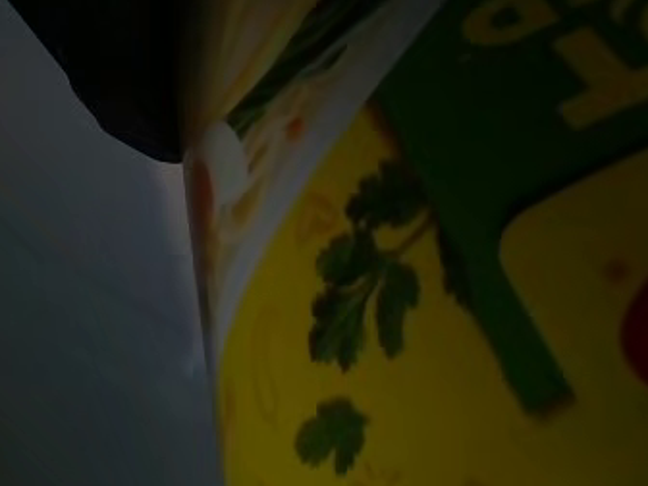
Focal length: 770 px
What is the distance between the camera and the cup near (529,396)?
(A) 2.8 cm (B) 0.6 cm (C) 5.9 cm (D) 1.4 cm
(C)
What is the distance between the camera and pixel (265,147)?
(A) 6.7 cm (B) 13.5 cm
(A)
What's the range from the camera to pixel (594,467)?
(A) 3.7 cm (B) 5.6 cm
(B)
Camera distance of pixel (402,280)?
(A) 3.5 cm (B) 6.3 cm
(B)
